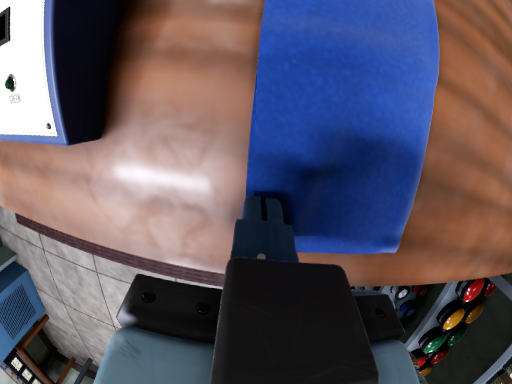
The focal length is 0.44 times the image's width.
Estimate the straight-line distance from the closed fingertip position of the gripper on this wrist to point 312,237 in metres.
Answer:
0.04

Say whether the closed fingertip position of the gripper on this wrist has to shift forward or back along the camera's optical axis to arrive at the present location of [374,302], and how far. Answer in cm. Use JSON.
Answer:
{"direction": "back", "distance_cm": 8.8}

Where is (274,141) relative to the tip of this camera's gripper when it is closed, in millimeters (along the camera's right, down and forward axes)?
(9, -48, -12)

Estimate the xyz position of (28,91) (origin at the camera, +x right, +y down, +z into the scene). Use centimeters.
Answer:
(-14.7, -6.5, 8.4)

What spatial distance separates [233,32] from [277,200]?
0.386 feet

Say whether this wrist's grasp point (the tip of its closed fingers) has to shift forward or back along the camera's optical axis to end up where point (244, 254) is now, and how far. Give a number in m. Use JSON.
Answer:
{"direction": "back", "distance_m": 0.059}

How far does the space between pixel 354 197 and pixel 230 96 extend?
112mm

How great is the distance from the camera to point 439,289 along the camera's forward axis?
0.96 meters

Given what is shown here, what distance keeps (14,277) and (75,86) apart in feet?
8.10

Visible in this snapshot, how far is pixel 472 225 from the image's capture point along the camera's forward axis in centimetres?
16.6

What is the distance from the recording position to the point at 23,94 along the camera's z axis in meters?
0.08

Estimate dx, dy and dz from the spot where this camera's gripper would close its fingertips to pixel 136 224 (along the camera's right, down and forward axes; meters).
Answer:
(-0.101, 0.011, 0.011)

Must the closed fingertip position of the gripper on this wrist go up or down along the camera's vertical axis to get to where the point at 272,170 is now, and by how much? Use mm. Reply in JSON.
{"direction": "up", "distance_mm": 30}

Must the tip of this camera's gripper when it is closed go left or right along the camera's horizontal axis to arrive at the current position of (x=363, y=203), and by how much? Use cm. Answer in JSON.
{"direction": "right", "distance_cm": 7.8}

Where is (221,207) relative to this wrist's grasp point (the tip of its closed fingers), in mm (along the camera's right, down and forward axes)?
(-28, -4, 5)

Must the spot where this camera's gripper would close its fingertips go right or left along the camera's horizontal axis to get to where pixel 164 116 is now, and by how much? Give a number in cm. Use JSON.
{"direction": "left", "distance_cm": 6.6}

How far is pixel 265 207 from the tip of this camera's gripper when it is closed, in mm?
16

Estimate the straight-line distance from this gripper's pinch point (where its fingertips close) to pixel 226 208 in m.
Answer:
0.03

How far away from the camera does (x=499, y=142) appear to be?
137 millimetres

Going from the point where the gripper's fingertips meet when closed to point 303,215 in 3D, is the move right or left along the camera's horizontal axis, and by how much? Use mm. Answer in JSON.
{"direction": "right", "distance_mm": 30}
